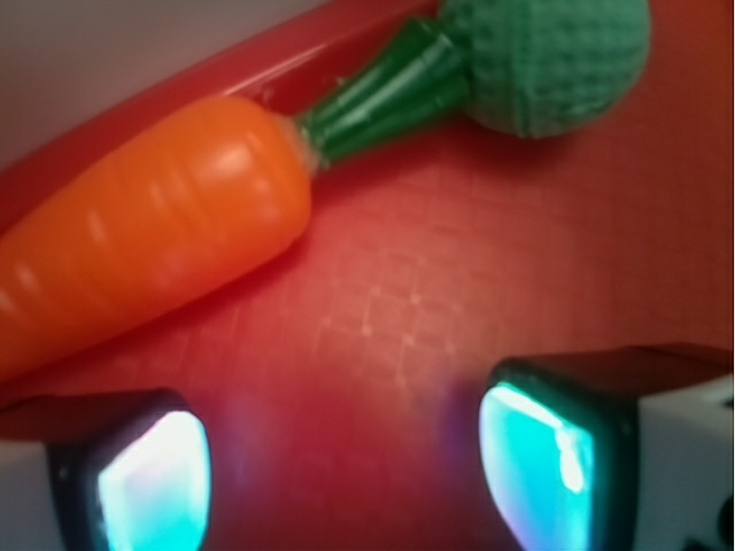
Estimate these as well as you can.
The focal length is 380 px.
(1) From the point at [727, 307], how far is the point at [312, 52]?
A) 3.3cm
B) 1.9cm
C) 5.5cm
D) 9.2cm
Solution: D
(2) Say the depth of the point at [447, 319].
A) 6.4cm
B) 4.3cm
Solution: A
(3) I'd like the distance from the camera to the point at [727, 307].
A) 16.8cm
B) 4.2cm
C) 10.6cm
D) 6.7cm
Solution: D
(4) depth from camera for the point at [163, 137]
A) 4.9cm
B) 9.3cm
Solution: A
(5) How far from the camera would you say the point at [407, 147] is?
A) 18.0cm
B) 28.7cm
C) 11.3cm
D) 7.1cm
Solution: D
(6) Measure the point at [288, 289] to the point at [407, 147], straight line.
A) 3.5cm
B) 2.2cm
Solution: A
